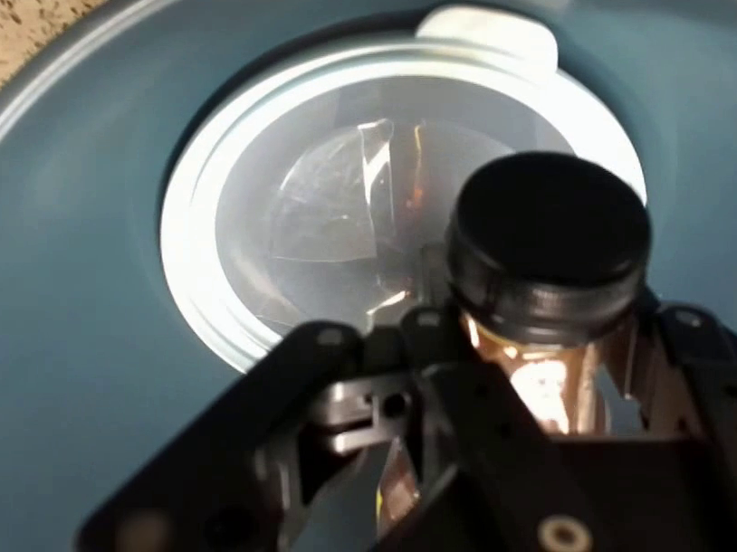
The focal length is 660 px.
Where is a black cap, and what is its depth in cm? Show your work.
Pixel: (547, 254)
Edge pixels: (447, 241), (647, 255)
Apparent size = sqrt((647 - 447)**2 + (255 - 241)**2) = 200 px
True size ~ 3.9 cm
Distance from the camera = focal length * true size / apparent size = 660 * 3.9 / 200 = 12.9 cm
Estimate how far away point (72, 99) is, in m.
0.157
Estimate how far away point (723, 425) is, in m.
0.090
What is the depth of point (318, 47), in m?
0.214
